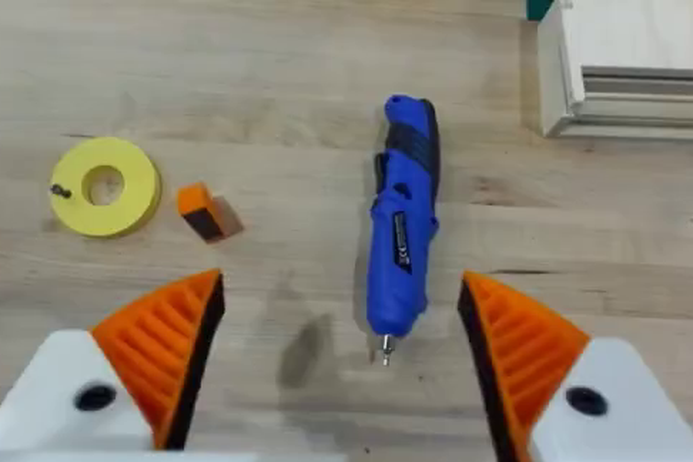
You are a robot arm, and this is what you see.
[request] What is the longest measurement of the blue screwdriver?
[reply] 20.1 centimetres
[request] How far does the camera sit from the blue screwdriver?
[reply] 42.5 centimetres
[request] Check whether the width of the blue screwdriver is under 9.6 centimetres.
[reply] yep
